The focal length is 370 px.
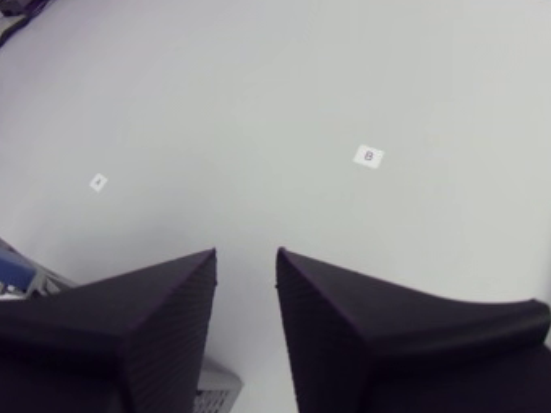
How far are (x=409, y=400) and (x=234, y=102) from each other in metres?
0.295

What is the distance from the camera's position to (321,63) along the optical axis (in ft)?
0.984

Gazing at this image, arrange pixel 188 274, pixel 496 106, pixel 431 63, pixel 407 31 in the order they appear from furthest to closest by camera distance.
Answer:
pixel 407 31 > pixel 431 63 > pixel 496 106 > pixel 188 274

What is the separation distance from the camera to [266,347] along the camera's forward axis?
21.0 centimetres

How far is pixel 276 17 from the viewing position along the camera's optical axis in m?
0.348

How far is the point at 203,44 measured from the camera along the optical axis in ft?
1.183

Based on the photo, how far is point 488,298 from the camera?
0.608 feet

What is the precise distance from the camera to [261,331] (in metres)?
0.216

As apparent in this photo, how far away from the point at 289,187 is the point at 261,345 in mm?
109

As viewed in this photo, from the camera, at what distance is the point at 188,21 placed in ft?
1.286

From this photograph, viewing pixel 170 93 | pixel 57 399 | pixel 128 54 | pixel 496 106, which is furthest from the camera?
pixel 128 54

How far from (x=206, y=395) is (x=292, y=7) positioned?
1.183 ft

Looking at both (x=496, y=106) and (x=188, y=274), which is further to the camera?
(x=496, y=106)

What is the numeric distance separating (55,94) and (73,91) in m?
0.039

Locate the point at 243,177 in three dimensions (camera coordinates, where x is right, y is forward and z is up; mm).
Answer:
(-23, 269, 21)

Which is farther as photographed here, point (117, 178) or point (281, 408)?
point (117, 178)

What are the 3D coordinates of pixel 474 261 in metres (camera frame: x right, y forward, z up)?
(0.119, 0.198, -0.036)

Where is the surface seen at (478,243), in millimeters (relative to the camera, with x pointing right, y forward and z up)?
(124, 201, -26)

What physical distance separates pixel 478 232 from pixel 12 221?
1.397ft

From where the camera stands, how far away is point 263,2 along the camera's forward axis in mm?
368

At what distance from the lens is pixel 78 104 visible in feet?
1.251

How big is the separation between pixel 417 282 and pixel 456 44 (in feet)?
0.680

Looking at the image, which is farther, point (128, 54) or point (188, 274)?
point (128, 54)
